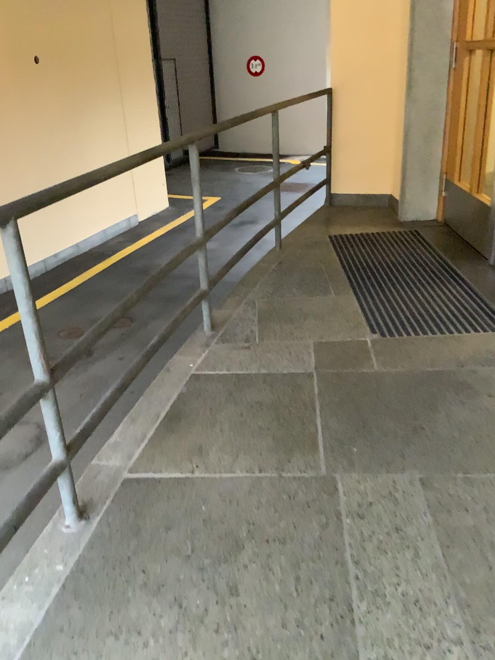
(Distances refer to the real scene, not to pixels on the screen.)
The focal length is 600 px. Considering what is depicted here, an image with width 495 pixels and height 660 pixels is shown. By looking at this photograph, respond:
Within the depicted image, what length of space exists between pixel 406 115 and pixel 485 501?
3.40m

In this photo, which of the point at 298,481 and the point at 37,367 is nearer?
the point at 37,367

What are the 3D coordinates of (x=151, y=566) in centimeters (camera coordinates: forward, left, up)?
(160, 26, -63)

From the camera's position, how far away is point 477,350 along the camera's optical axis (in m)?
2.61

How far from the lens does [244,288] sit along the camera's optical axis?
3462 mm

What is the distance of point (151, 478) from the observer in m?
1.94

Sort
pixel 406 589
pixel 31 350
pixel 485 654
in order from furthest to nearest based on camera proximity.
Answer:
pixel 31 350, pixel 406 589, pixel 485 654

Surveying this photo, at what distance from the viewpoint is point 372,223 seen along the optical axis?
15.1ft

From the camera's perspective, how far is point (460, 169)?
13.2 feet

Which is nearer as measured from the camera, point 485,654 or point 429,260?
point 485,654

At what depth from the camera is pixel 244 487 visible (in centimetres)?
188

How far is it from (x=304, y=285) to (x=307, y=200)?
1.30 m

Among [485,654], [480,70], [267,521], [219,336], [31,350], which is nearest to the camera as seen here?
[485,654]

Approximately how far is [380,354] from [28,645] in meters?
1.76

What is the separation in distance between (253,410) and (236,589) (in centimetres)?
84

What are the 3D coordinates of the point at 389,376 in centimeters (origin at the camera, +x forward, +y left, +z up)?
(247, -58, -19)

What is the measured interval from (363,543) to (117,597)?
0.66 metres

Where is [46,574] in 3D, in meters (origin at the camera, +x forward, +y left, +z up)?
(1.59, 0.53, -0.64)

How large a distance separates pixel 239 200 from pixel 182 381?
128 centimetres

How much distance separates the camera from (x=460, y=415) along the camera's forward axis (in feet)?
7.12

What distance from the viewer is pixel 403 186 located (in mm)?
4529

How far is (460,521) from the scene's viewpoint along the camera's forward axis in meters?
1.69
